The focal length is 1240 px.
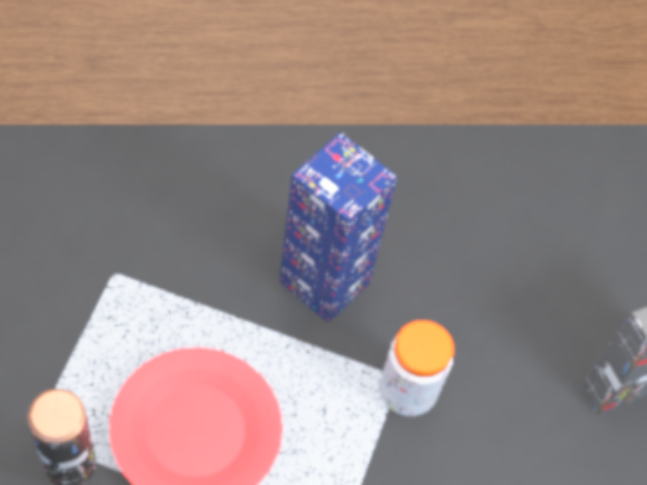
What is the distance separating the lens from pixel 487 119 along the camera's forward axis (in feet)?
8.293

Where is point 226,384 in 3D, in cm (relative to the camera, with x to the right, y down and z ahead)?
(-10.0, 14.7, 127.1)

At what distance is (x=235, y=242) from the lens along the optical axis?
136.6 cm

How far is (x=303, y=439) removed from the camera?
4.125 ft

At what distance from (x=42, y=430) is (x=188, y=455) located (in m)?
0.186

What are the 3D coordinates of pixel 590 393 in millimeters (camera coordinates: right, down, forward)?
(274, 157, 1302)

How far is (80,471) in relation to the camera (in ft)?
3.857

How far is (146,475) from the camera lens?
1.210m

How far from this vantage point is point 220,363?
1.276 metres

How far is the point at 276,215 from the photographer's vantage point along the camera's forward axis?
54.66 inches

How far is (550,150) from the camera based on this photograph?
1463 mm

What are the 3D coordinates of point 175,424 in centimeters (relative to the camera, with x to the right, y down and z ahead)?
(-15.0, 18.5, 124.8)

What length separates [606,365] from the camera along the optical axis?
49.15 inches
